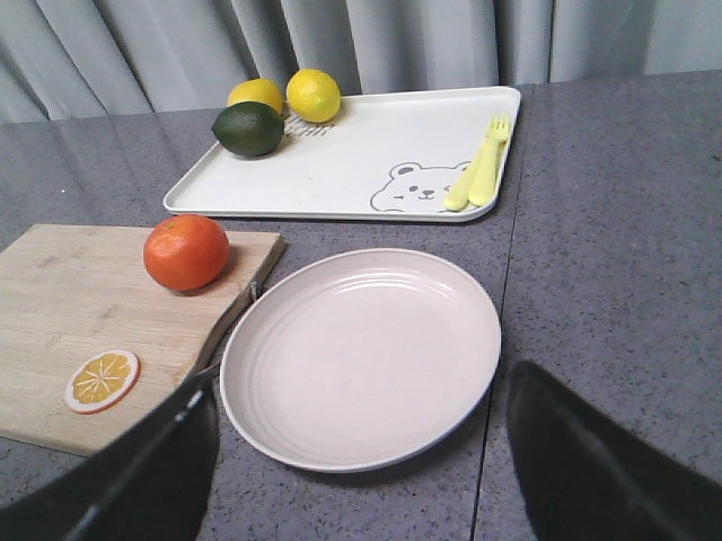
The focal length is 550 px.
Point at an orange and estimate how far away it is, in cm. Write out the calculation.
Position in the image: (186, 250)
Endpoints: (143, 252), (228, 252)
Span in pixels = 228 − 143 = 85 px
Physical span ≈ 6.9 cm
Depth = focal length × physical span ÷ span in pixels = 550 × 6.9 ÷ 85 = 44.6 cm
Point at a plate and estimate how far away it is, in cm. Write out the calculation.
Position in the image: (364, 355)
Endpoints: (234, 424), (489, 296)
Span in pixels = √((489 − 234)² + (424 − 296)²) = 285 px
Physical span ≈ 19.1 cm
Depth = focal length × physical span ÷ span in pixels = 550 × 19.1 ÷ 285 = 36.9 cm
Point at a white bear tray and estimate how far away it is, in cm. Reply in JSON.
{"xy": [387, 160], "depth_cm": 61.9}
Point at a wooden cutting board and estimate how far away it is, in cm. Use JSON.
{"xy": [81, 298], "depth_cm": 51.7}
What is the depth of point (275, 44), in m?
0.797
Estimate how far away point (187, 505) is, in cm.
9.6
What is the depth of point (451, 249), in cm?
48.3
